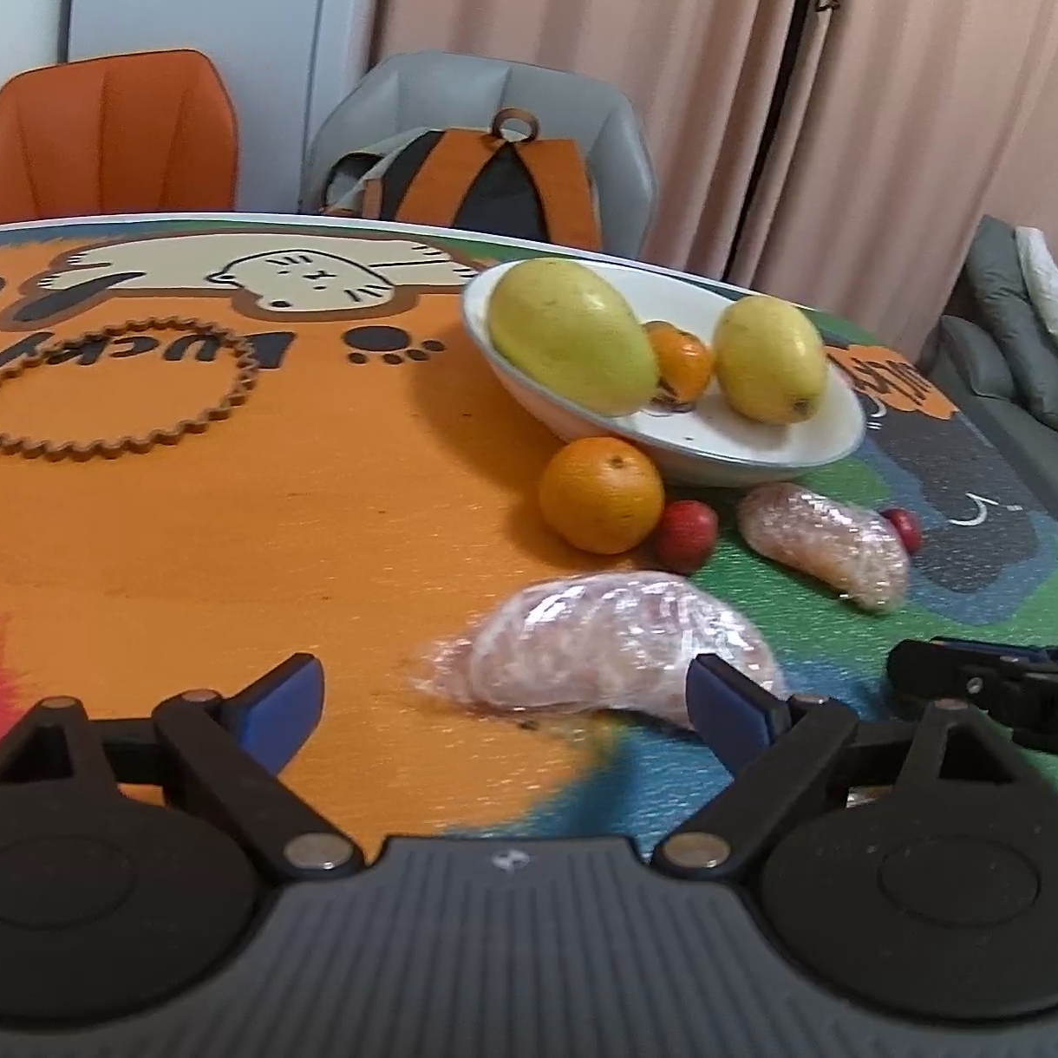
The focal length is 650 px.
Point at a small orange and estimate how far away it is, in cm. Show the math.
Location: (598, 492)
Edge pixels: (550, 462), (654, 527)
Size in the image = √((654 − 550)² + (527 − 462)²) = 123 px
Real size ≈ 4.2 cm
Depth = focal length × real size ÷ size in the image = 650 × 4.2 ÷ 123 = 22.2 cm
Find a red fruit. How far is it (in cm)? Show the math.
Location: (685, 538)
Edge pixels: (658, 527), (714, 546)
Size in the image = √((714 − 658)² + (546 − 527)²) = 59 px
Real size ≈ 2.1 cm
Depth = focal length × real size ÷ size in the image = 650 × 2.1 ÷ 59 = 23.1 cm
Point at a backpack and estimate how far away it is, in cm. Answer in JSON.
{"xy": [525, 186], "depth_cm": 73.3}
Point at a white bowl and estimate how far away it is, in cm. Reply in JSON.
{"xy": [699, 457], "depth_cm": 22.2}
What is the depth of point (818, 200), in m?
1.449
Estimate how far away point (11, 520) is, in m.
0.187
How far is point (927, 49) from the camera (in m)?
1.136
